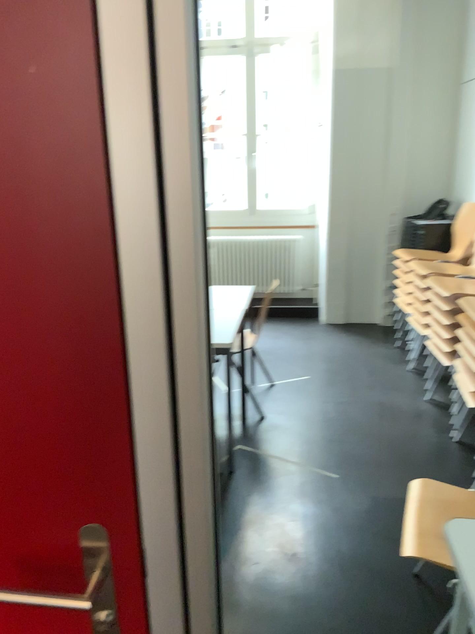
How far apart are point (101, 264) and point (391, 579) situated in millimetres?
1977

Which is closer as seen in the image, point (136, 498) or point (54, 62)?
point (54, 62)

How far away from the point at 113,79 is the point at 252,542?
7.02ft

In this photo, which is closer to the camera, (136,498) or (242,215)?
(136,498)

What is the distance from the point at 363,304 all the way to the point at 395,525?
100 cm

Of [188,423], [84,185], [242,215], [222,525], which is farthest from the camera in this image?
[222,525]

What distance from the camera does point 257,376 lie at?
1644 millimetres

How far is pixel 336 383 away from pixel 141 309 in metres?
1.81

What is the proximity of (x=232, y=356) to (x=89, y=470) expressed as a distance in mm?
852

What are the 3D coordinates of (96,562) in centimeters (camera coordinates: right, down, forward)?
(-19, 33, 70)

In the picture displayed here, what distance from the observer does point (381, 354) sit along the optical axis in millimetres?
2285

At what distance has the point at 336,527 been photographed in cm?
236

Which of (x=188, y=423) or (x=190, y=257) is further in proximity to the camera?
(x=188, y=423)

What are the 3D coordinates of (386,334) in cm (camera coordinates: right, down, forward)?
(64, 10, 228)

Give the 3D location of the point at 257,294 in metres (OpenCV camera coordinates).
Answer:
(0.06, -0.05, 1.61)

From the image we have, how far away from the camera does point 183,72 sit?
20.9 inches

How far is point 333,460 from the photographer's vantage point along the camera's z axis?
276 cm

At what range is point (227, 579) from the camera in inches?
82.7

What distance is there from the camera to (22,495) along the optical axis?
71 centimetres

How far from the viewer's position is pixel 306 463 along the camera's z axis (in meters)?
2.74

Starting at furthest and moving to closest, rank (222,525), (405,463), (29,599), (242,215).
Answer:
(405,463), (222,525), (242,215), (29,599)

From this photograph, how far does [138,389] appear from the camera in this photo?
2.13 ft

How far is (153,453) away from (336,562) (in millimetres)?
1781
